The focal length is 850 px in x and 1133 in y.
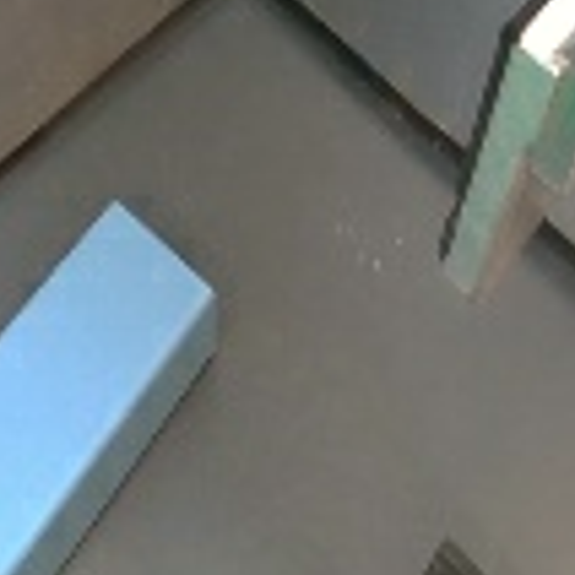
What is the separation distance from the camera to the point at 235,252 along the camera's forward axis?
34.0 centimetres

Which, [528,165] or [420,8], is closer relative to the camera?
[528,165]

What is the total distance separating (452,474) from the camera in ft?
1.009

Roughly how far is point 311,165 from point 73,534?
0.500 feet

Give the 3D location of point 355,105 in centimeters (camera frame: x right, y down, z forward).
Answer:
(3.0, -6.1, 37.7)

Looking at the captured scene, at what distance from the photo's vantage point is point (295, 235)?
345mm

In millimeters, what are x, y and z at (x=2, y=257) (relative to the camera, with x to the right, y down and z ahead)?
(-113, -9, 330)

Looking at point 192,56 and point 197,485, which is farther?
point 192,56

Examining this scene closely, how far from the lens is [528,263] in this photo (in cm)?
34.7

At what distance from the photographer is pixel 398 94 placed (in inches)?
14.98

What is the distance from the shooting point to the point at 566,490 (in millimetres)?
308

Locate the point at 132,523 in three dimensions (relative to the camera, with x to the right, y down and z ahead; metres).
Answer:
(-0.053, 0.060, 0.291)

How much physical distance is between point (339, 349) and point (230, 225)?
0.060m

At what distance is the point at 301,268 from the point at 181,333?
0.067 meters

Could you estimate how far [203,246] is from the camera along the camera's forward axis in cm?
33.9

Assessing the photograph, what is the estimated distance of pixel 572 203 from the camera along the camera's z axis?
13.35 inches

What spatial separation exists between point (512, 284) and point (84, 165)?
0.178m

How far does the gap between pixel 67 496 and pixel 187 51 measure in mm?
178

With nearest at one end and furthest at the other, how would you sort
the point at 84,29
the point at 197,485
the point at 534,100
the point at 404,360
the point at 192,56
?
the point at 534,100 < the point at 197,485 < the point at 404,360 < the point at 84,29 < the point at 192,56

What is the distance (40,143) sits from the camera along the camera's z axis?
0.355m

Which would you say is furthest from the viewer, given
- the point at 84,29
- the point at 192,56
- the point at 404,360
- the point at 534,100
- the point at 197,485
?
the point at 192,56
